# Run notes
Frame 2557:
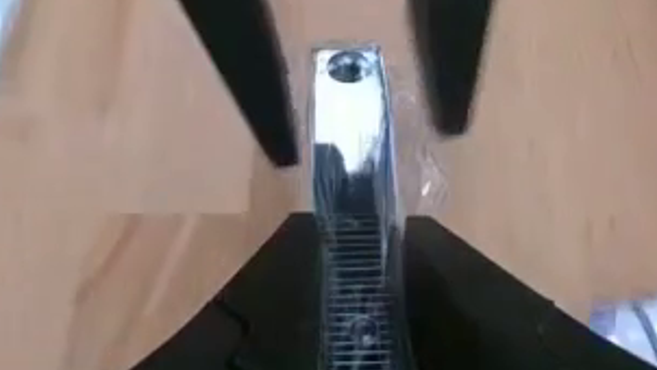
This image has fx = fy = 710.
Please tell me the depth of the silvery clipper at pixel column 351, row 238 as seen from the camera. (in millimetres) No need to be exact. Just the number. 105
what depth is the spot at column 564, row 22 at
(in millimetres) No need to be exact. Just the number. 235
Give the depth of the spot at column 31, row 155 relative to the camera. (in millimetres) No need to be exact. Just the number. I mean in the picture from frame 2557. 214
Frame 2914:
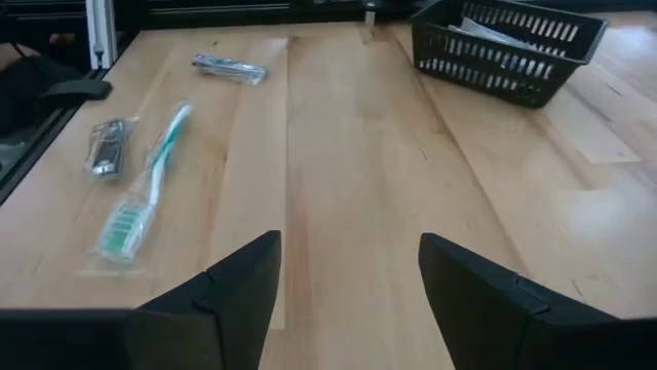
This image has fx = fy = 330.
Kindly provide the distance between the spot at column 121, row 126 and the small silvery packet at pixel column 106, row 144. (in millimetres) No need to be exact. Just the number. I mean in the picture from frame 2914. 25
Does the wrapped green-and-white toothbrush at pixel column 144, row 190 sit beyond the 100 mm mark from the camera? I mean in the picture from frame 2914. Yes.
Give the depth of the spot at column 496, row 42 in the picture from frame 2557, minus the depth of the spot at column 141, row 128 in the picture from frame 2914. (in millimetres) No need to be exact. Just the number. -55
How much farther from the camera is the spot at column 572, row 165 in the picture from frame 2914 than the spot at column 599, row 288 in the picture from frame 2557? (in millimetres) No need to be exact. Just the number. 55
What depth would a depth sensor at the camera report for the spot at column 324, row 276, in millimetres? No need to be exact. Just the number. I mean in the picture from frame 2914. 186
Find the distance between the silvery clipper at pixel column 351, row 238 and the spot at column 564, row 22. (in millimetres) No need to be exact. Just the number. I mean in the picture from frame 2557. 162
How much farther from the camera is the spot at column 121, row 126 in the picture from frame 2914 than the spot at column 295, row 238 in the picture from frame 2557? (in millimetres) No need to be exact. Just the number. 176
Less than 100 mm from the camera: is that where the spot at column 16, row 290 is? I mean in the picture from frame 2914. No.
